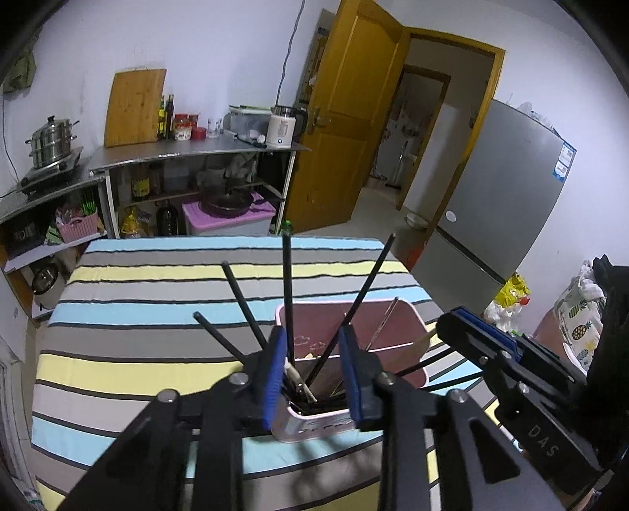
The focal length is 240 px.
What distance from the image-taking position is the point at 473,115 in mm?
1853

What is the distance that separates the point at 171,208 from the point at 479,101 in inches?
124.84

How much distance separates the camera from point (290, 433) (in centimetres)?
21.2

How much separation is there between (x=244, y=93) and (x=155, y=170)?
74.2 cm

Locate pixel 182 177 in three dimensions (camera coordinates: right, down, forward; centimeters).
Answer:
(-76.3, -55.2, 121.2)

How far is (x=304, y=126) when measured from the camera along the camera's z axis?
1.204 m

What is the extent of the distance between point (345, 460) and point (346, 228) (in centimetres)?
211.7

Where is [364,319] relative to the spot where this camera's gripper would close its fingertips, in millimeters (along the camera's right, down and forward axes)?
(56, 17, 116)

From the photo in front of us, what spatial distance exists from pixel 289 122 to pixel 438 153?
86.49 inches

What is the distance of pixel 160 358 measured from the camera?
0.835ft

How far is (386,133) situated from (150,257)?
12.268 feet

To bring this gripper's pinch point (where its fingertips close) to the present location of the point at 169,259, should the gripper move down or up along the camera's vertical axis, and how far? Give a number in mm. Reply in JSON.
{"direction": "up", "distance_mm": 56}

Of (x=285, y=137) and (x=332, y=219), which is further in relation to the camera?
(x=332, y=219)

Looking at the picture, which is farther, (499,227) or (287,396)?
(499,227)

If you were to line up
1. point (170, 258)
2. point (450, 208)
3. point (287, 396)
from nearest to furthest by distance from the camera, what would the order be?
point (287, 396), point (170, 258), point (450, 208)

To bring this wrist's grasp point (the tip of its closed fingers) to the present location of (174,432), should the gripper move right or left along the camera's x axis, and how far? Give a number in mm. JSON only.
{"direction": "left", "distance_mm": 42}

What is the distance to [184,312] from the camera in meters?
0.320

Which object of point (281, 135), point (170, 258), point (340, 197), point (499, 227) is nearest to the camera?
point (170, 258)

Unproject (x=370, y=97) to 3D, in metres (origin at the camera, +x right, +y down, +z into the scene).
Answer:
(0.437, -1.287, 1.426)

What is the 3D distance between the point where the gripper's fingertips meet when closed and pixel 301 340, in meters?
0.117

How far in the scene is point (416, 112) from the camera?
115.59 inches

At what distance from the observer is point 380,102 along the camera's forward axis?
1.516 metres

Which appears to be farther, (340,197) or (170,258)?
(340,197)

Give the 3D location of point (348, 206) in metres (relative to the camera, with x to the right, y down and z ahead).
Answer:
(0.340, -0.586, 2.175)

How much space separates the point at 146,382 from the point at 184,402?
0.241 meters

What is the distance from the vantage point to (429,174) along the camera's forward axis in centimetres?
258.6

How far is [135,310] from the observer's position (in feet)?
0.951
